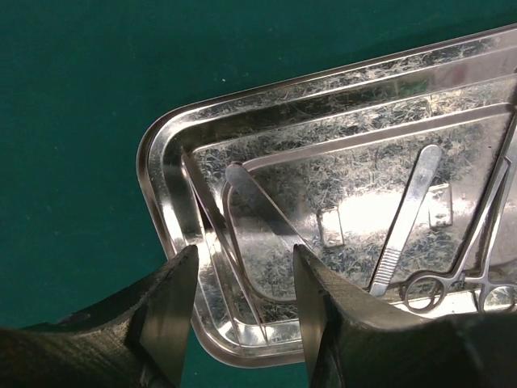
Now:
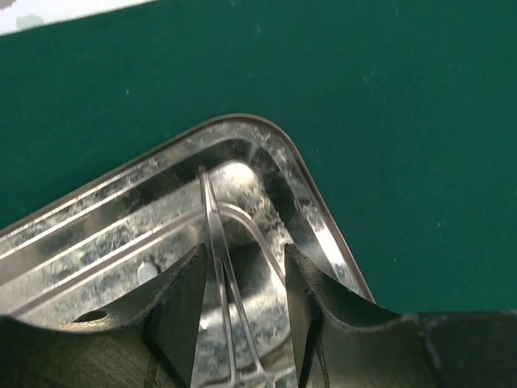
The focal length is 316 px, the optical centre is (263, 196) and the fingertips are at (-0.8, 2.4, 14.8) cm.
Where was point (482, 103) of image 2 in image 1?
out of view
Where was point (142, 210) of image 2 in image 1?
[451, 90]
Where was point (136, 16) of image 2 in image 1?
out of view
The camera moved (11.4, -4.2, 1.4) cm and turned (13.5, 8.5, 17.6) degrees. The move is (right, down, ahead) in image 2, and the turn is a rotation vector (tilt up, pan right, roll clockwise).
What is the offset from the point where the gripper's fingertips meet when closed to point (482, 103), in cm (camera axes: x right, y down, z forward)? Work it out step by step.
In image 1: out of view, so can't triangulate
Depth by eye ~ 18.5 cm
Right of the camera ~ 13.0 cm
Down from the camera ~ -5.6 cm
Offset = (right, down, depth) - fingertips = (13.0, -5.6, 18.5) - (-0.8, 2.4, 14.8) = (13.8, -8.0, 3.7) cm
Is that point where the fingertips would close? no
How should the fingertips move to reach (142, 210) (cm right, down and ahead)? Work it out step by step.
In image 1: (451, 90)
Lens distortion: small
Corrected for the turn = (451, 90) rotated by (-13.5, -8.5, -17.6) degrees = (359, 133)
Shift in x = 359 - 142 = 217 px
Pixels from centre = 359 - 263 = 96 px
Depth = (focal length * move right - pixels from centre * move ahead) / shift = (316 * 11.4 - 96 * 1.4) / 217 = (3602.4 - 134.4) / 217 = 3468 / 217 = 16.0 cm
Right of the camera = (x - centre x) * depth / focal length = (142 - 263) * 16.0 / 316 = -6.1 cm
Down from the camera = (y - centre y) * depth / focal length = (210 - 196) * 16.0 / 316 = 0.7 cm
Offset = (right, down, depth) - fingertips = (-6.1, 0.7, 16.0) - (-0.8, 2.4, 14.8) = (-5.3, -1.7, 1.2) cm
Is that point where the fingertips would close? no
